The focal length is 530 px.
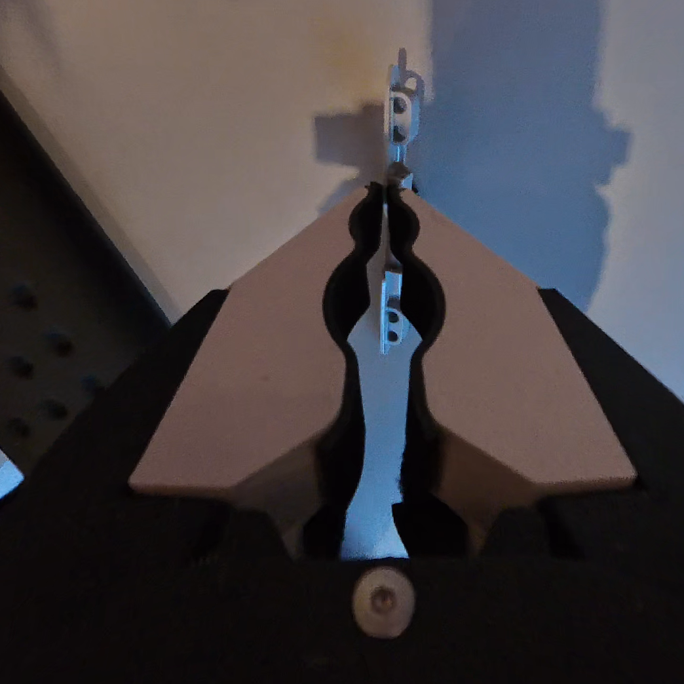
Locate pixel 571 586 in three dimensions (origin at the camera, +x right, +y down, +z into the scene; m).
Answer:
(0.023, 0.023, 0.055)

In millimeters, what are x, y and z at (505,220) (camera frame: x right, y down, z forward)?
(54, -41, 162)

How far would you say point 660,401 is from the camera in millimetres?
74

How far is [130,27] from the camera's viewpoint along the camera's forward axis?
0.164 metres

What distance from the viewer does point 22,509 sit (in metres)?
0.071

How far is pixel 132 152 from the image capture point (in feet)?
0.616

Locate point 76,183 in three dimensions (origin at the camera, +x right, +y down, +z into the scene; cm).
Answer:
(-9.9, -6.3, 20.1)

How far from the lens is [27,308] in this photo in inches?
8.23

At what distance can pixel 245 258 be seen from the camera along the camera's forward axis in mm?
197

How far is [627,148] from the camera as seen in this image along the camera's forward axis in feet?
0.462

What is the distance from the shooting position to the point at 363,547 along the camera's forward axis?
0.253m

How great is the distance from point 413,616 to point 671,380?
15.8cm

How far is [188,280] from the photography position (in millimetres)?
209
